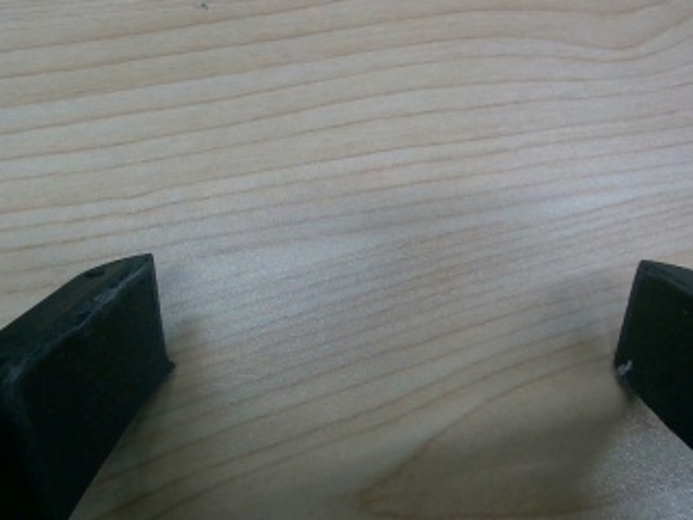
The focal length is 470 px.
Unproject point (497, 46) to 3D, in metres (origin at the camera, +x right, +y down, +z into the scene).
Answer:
(0.044, -0.062, 0.136)

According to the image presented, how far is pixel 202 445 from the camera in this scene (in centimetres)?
9.6

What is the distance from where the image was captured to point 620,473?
95 millimetres

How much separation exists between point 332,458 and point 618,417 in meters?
0.061

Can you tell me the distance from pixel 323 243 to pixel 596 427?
0.236ft

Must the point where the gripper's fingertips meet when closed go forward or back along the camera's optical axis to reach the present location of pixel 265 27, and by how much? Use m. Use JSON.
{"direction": "forward", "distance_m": 0.027}

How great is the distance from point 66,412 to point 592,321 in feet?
0.341

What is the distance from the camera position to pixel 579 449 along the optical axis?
97 millimetres

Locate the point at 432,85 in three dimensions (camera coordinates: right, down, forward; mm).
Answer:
(24, -49, 131)

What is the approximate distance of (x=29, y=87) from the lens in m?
0.131

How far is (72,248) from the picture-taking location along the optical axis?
0.113m

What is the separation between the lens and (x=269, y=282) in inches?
4.32

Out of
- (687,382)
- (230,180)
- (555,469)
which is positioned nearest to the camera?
(687,382)

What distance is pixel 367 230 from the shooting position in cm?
11.5

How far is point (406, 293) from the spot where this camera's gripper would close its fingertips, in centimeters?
0.6

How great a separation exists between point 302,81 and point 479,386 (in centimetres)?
9.3

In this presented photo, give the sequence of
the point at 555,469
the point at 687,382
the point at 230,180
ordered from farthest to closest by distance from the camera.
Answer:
the point at 230,180
the point at 555,469
the point at 687,382

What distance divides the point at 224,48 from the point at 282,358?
3.64 inches

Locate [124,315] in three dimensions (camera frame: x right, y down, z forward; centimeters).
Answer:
(-3.5, 0.9, 7.4)

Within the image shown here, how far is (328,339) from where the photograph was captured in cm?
10.5

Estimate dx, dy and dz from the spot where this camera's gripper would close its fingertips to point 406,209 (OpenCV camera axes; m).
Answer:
(0.005, -0.020, 0.004)

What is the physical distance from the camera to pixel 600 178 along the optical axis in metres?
0.120

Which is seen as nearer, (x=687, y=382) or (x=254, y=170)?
(x=687, y=382)

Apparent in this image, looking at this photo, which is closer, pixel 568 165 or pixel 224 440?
pixel 224 440

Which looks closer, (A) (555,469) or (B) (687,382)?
(B) (687,382)

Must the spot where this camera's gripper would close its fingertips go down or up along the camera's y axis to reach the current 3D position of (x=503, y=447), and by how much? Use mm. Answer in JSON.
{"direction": "down", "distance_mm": 31}

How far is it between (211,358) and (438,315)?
0.169 feet
